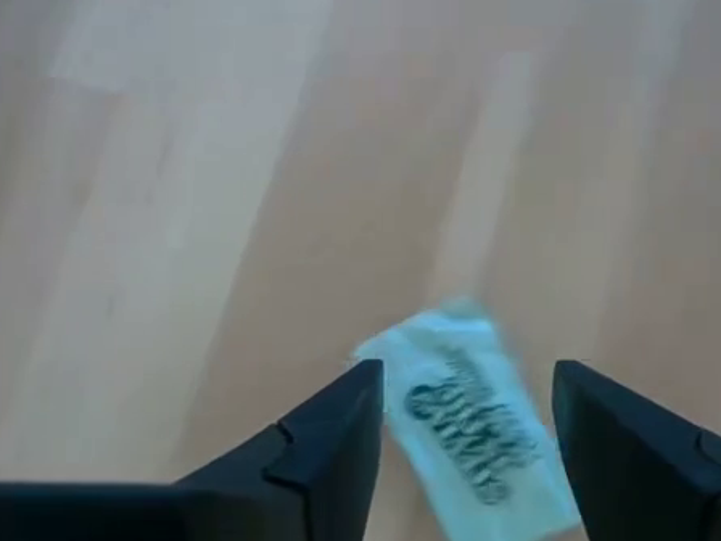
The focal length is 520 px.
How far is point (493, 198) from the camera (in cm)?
13.4
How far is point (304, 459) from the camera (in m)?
0.07
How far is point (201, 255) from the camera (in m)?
0.14
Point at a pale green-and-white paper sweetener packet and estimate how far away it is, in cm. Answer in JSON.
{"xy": [467, 429], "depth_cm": 12.5}
